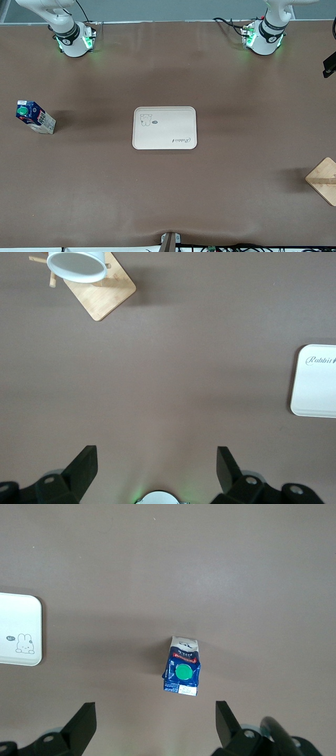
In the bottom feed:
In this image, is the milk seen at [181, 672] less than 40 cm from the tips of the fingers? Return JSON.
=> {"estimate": true}
